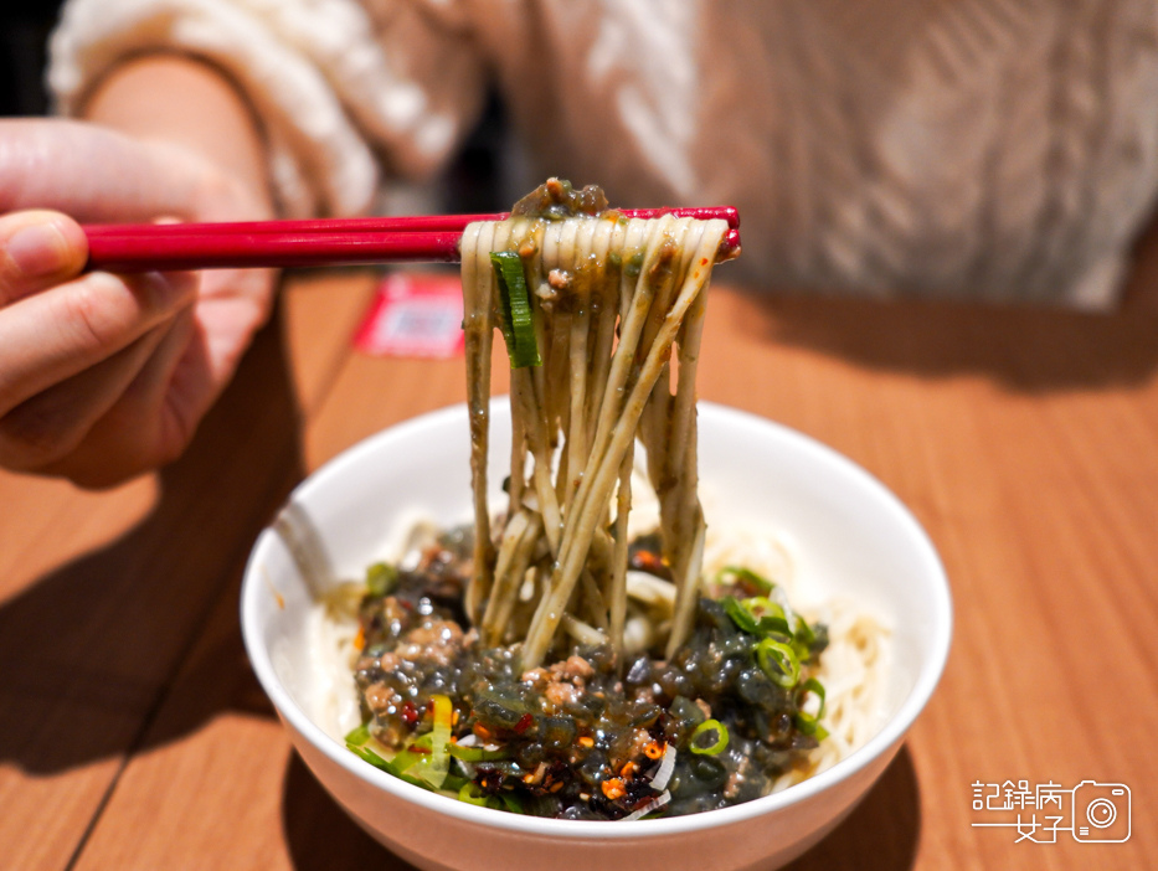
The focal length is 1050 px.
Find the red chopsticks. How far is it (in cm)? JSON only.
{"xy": [313, 241], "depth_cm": 20.7}
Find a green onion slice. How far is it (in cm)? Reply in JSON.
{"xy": [515, 310], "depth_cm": 20.8}
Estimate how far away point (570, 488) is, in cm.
22.5
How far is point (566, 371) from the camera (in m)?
0.220
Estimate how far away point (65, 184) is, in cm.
26.2
